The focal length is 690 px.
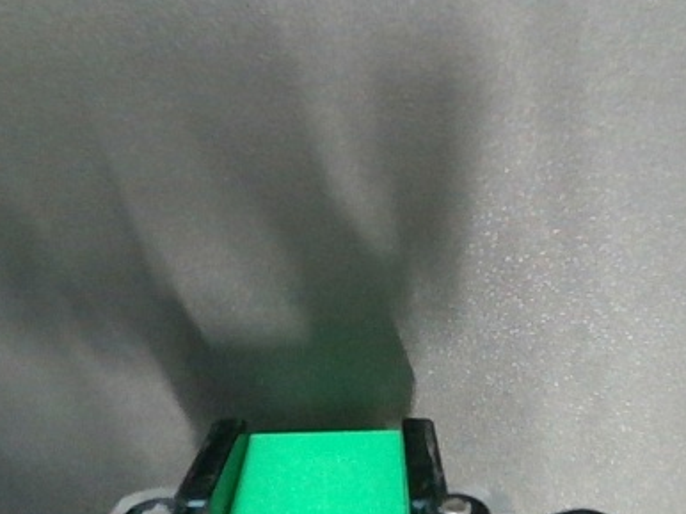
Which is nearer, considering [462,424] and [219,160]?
[219,160]

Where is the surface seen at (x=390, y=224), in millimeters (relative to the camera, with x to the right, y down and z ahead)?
(10, -7, 144)

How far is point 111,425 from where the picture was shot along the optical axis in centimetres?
16.7

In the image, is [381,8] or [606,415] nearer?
[381,8]

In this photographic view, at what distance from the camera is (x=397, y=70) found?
0.130m

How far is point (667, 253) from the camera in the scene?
14.6cm

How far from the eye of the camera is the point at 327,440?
0.154m

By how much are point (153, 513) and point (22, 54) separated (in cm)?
8.7

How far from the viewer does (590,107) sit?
132 mm

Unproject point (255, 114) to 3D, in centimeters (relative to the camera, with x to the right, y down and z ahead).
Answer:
(-1.7, -2.8, 13.4)

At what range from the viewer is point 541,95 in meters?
0.131

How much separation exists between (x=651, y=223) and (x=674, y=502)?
0.264 ft

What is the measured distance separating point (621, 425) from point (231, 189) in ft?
0.355

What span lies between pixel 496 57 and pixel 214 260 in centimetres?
7.1

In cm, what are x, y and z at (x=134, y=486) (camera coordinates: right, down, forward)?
(-5.2, 5.7, 17.5)

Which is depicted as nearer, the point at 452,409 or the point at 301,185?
the point at 301,185

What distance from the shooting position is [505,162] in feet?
0.451

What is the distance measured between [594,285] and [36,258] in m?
0.120

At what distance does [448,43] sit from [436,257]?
0.044 metres

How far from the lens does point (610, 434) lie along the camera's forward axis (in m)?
0.167

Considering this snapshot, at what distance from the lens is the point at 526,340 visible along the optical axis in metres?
0.156
